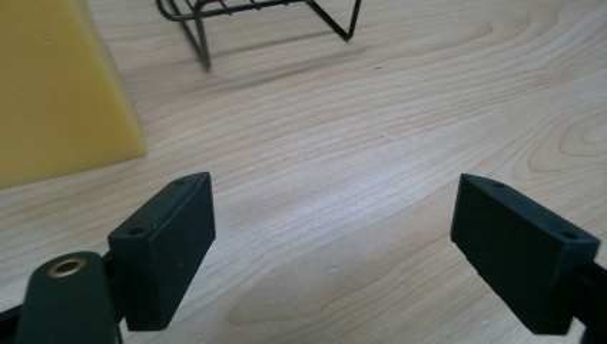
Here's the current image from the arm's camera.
Input: Depth of the point at x=546, y=261 from the viewer?
Output: approximately 0.065 m
Input: Depth of the point at x=431, y=314 from the viewer?
Output: approximately 0.123 m
Input: Depth of the point at x=526, y=179 from the viewer?
Output: approximately 0.170 m
Input: Depth of the point at x=554, y=161 from the viewer?
Output: approximately 0.180 m
Input: Depth of the point at x=392, y=241 from the viewer?
Output: approximately 0.140 m
Input: Depth of the point at x=324, y=139 from the viewer?
Output: approximately 0.172 m
Input: distance camera the point at x=493, y=313
Output: approximately 0.125 m
Input: Work out how far the point at x=493, y=313 is from the point at x=546, y=261.
Output: approximately 0.076 m
